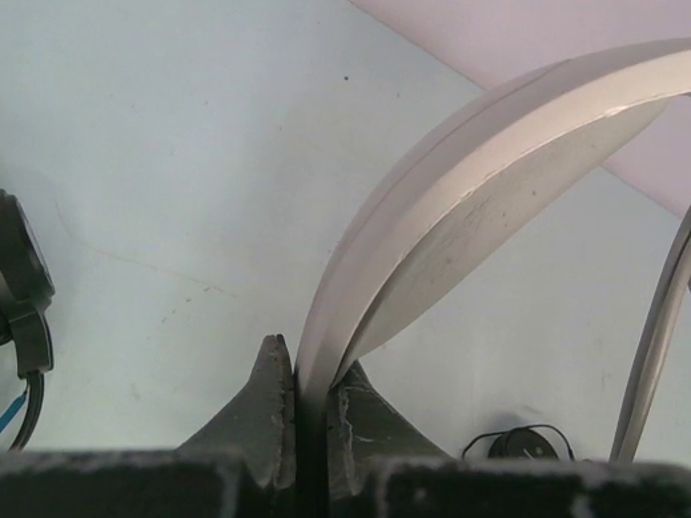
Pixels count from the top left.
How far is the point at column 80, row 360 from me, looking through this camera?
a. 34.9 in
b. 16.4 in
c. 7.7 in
b
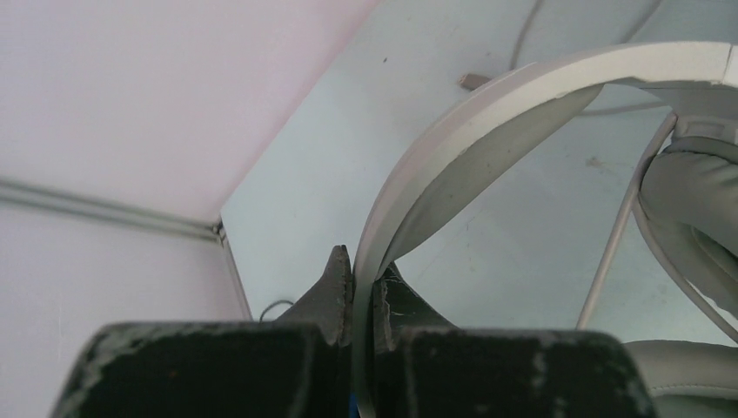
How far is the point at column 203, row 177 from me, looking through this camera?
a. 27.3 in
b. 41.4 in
a
